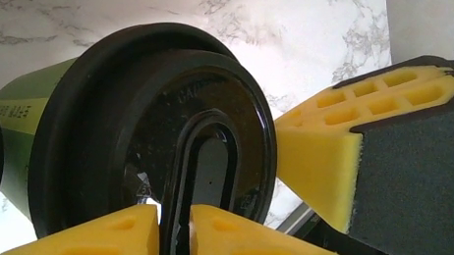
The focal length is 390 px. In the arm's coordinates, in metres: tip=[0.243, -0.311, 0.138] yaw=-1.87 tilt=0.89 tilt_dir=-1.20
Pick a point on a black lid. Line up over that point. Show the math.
Black lid: pixel (156, 120)
Spot straight below the gripper: (160, 218)
Gap right in the image ≈ 0.000 m
Gap up in the image ≈ 0.025 m
Image right, in the arm's axes = (cos(yaw), sin(yaw)) = (cos(-1.87), sin(-1.87)) = (-0.295, -0.956)
Image up, in the arm's axes = (-sin(yaw), cos(yaw)) = (0.956, -0.295)
Move = gap right * image right + gap up * image up = 0.000 * (-0.295, -0.956) + 0.025 * (0.956, -0.295) = (0.024, -0.007) m
Goal = tip + move = (0.243, -0.311) + (0.024, -0.007) = (0.267, -0.318) m
Length of the move = sqrt(0.024^2 + (-0.007)^2) = 0.025 m
Lined up before moving (within 0.02 m)? 0.025 >= 0.02, so no
